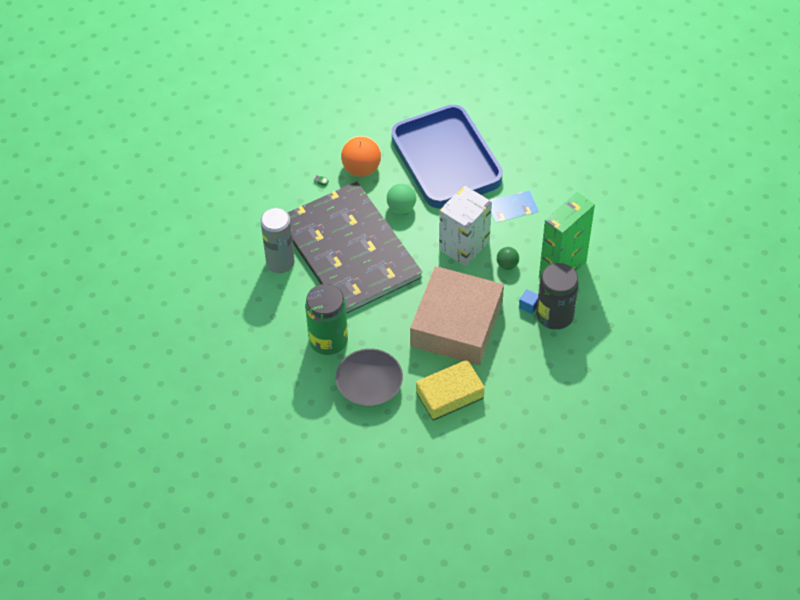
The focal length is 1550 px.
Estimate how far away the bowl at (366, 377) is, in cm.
270.1
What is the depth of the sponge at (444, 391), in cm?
271.9
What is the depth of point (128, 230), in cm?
291.7
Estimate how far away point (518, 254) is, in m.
2.836
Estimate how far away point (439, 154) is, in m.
3.012
